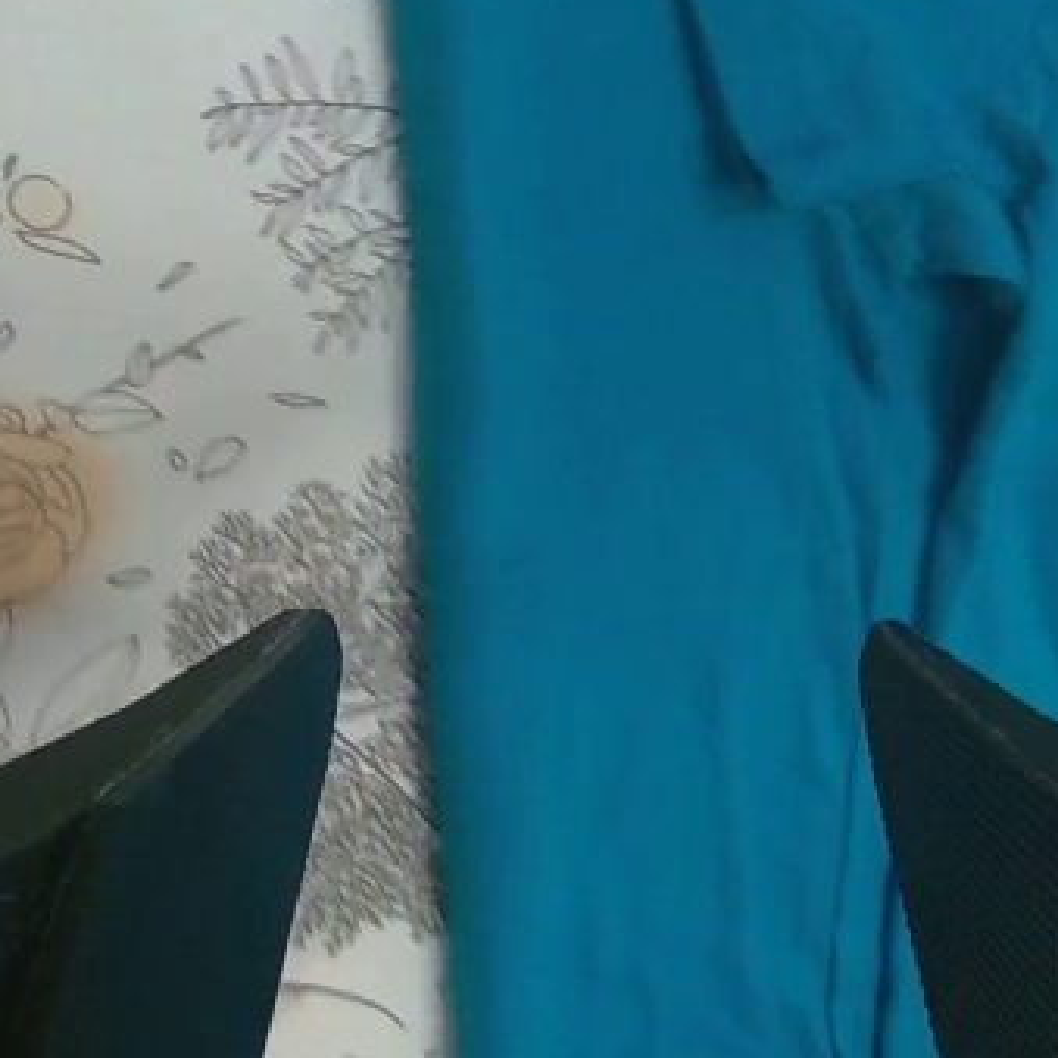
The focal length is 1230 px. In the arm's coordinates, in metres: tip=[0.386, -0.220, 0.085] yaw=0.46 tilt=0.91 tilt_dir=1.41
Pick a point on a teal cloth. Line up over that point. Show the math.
Teal cloth: pixel (800, 39)
Going straight down, the gripper lands at: (353, 547)
Gap right in the image ≈ 0.086 m
Gap up in the image ≈ 0.087 m
Image right, in the arm's axes = (cos(yaw), sin(yaw)) = (cos(0.46), sin(0.46)) = (0.896, 0.444)
Image up, in the arm's axes = (-sin(yaw), cos(yaw)) = (-0.444, 0.896)
Move = gap right × image right + gap up × image up = 0.086 × (0.896, 0.444) + 0.087 × (-0.444, 0.896) = (0.038, 0.116) m
New position = tip + move = (0.386, -0.220) + (0.038, 0.116) = (0.424, -0.104) m
Distance to move = √(0.038² + 0.116²) = 0.122 m
Lined up already (within 0.02 m)? 0.122 ≥ 0.02, so no
